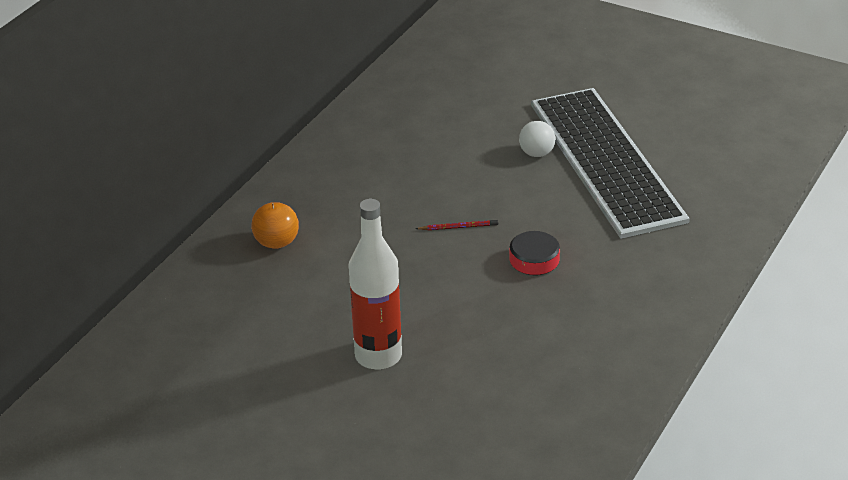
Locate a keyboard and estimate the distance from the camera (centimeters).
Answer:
(609, 164), 294.5 centimeters

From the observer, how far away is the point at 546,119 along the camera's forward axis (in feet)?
10.06

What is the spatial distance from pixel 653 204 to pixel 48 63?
107.3 cm

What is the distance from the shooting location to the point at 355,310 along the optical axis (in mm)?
2507

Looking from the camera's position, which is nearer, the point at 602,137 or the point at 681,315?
the point at 681,315

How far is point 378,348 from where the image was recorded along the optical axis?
253.7cm

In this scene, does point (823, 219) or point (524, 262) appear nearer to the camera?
point (524, 262)

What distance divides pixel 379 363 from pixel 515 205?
1.565ft

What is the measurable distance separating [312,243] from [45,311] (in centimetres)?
47.3

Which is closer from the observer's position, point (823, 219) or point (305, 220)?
point (305, 220)

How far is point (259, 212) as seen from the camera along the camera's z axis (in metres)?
2.77

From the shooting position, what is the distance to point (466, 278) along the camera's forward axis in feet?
8.97

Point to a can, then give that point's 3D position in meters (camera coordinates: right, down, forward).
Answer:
(534, 253), at (0.186, 0.023, 2.725)

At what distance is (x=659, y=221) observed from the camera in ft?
9.24

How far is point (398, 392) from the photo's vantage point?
99.38 inches

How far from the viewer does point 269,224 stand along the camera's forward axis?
2758mm

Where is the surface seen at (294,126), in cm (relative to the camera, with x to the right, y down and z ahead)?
(-25.4, -22.3, 317.4)

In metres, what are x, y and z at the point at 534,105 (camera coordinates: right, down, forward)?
(0.212, -0.258, 3.105)

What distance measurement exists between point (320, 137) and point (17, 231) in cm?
73.0
